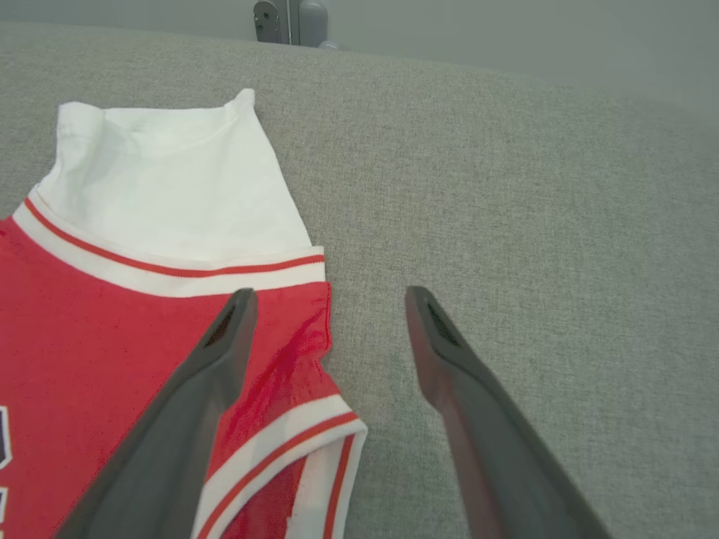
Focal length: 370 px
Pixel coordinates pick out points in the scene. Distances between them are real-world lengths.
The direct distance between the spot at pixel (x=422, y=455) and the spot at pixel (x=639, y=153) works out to 25 cm.
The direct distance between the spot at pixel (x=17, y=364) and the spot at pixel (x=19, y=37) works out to 26 cm.
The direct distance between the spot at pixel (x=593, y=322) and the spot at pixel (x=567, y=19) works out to 47 cm.
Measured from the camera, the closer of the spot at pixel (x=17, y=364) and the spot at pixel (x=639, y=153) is the spot at pixel (x=17, y=364).
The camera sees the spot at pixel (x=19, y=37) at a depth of 24 cm.
